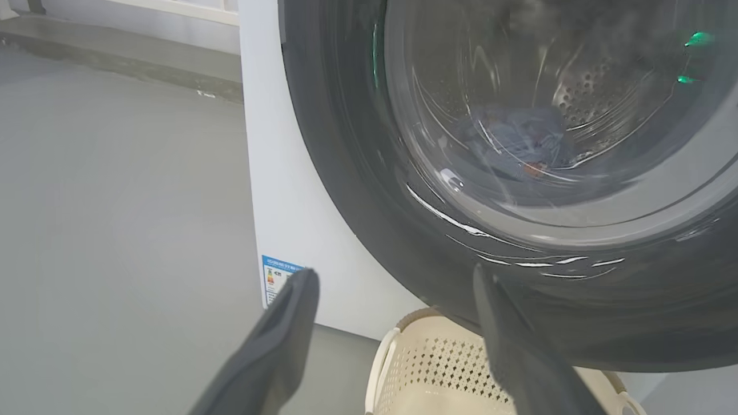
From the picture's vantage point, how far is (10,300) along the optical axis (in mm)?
628

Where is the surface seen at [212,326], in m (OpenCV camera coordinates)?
(-0.242, 0.187, 0.622)

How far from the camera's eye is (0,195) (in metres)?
0.838

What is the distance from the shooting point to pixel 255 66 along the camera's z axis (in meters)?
0.425

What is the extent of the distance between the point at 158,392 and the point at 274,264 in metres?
0.224

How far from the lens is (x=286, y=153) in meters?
0.467

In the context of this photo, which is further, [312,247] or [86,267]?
[86,267]

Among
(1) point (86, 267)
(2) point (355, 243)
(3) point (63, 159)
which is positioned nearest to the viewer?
(2) point (355, 243)

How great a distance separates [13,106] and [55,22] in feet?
1.836

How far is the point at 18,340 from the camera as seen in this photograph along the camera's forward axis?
57.0 cm

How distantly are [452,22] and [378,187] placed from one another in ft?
0.569

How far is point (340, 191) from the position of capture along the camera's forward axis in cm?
43.7

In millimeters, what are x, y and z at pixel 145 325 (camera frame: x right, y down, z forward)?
(-339, 181, 612)

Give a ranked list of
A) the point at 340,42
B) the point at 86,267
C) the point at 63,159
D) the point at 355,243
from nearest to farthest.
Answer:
the point at 340,42, the point at 355,243, the point at 86,267, the point at 63,159

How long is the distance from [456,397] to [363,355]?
0.155 meters

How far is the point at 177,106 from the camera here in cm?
126.9

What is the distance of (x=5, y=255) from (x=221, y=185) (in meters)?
0.398

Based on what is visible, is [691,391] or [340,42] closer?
[340,42]

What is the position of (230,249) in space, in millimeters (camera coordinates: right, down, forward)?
(-262, 82, 772)

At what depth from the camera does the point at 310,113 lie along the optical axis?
40.2 centimetres

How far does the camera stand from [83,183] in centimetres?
89.9

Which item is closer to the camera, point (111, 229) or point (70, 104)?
point (111, 229)

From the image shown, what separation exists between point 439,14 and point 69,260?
73.1 cm
